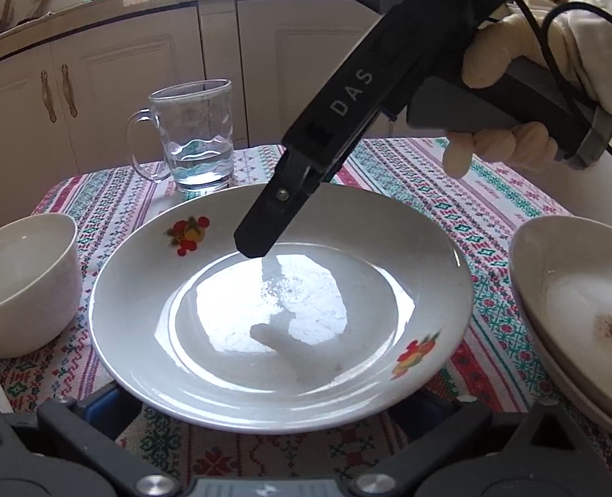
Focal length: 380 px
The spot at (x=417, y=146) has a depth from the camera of 44 centimeters.
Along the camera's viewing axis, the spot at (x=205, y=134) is 32 centimeters out.
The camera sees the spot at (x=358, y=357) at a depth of 16 centimeters.
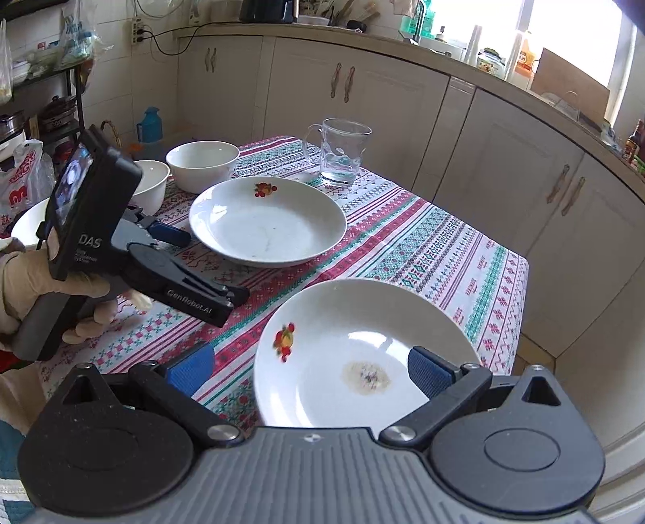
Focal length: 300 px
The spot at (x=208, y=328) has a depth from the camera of 25 centimeters.
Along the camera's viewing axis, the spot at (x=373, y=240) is 38 centimeters out.
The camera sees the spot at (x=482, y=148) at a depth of 75 centimeters.
